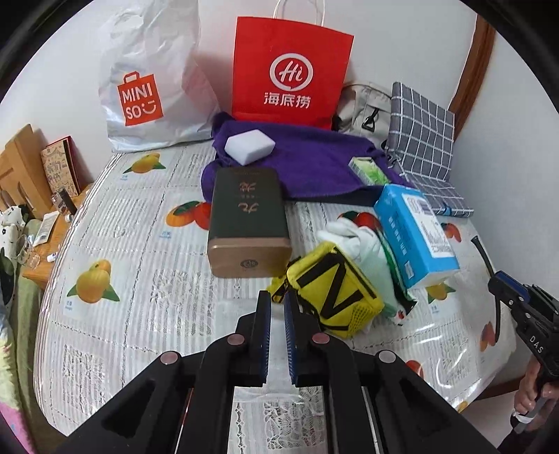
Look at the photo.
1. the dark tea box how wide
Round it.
0.08 m.
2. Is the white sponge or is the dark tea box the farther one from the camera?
The white sponge.
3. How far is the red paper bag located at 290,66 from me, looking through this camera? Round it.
0.31 m.
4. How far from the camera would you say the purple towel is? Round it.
0.39 m.
